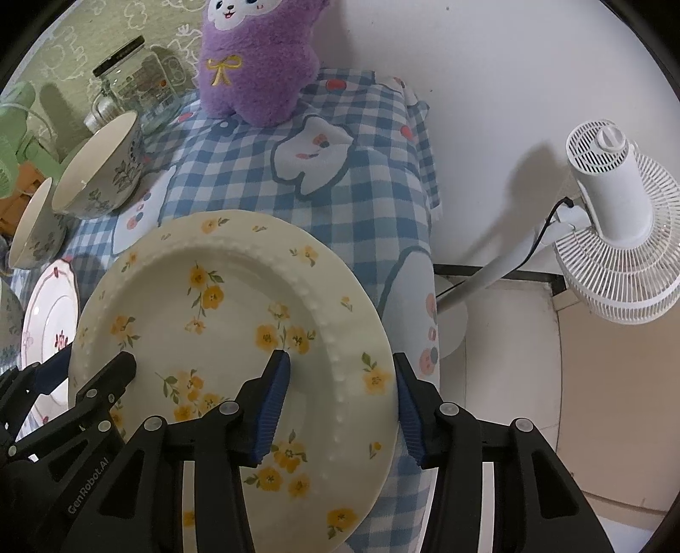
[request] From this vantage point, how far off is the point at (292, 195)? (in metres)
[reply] 0.181 m.
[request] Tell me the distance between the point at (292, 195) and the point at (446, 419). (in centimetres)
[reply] 17.1 cm.
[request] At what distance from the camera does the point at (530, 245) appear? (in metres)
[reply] 0.331 m.
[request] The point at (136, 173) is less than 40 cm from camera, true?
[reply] Yes.
